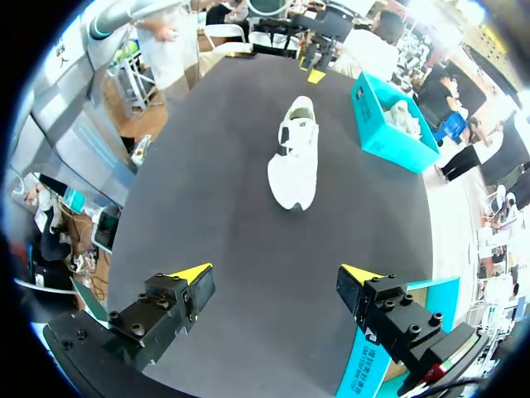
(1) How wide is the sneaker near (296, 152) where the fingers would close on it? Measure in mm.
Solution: 93 mm.
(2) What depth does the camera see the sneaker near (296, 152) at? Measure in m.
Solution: 0.358 m.
